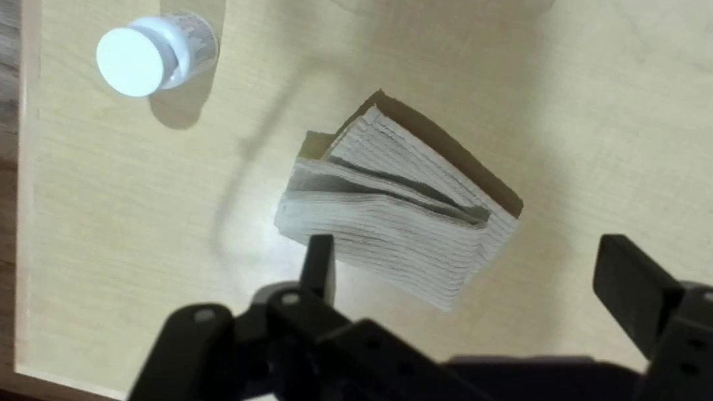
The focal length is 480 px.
The depth at the spot at pixel (219, 275) is 51 cm.
In this photo, of the spot at pixel (294, 261) and the spot at pixel (320, 11), the one closer to the camera is the spot at pixel (320, 11).
The segment joining the spot at pixel (219, 275) and the pale ribbed cloth towel at (388, 232) has a length of 19 cm.
